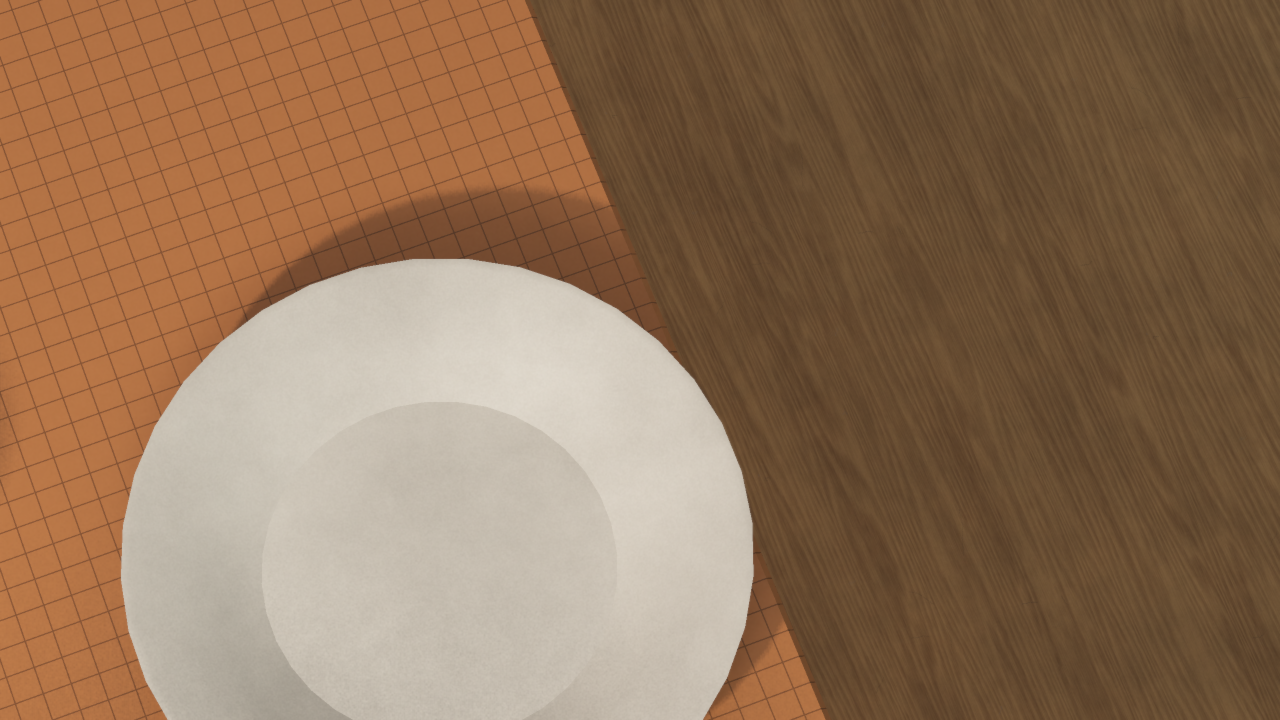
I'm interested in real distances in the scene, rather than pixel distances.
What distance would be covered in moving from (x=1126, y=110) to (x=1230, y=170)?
2.42 inches

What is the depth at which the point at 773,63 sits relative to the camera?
2020mm

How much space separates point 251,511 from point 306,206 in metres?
0.111

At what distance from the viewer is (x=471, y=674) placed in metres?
1.250

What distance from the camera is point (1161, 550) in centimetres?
192.9

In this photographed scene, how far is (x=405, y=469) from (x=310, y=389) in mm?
41

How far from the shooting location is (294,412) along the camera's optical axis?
4.183 feet

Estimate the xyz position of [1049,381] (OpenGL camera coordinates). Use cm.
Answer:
(20.4, -1.1, -196.0)

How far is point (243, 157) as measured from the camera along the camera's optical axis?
1317 mm

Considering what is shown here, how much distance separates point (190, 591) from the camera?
124.8 centimetres

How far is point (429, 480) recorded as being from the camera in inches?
50.12

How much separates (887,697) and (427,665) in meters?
0.679

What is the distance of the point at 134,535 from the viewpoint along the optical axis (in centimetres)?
124.6

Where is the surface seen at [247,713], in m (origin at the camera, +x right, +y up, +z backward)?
(-0.123, -0.111, -1.235)

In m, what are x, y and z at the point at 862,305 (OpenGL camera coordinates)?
(0.112, 0.027, -1.973)

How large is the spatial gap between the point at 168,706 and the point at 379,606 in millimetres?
77

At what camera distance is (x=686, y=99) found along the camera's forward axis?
6.600ft

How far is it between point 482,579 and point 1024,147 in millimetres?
804
